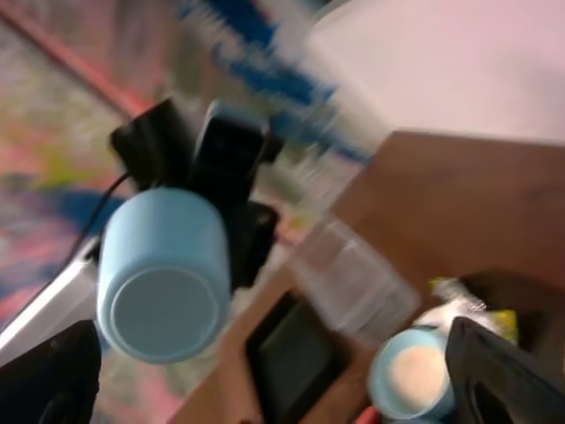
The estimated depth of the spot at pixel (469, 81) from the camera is twenty-six inches.
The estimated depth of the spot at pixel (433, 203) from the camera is thirty inches.
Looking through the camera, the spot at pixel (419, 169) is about thirty-four inches away.
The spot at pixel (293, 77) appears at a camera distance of thirty-nine inches.
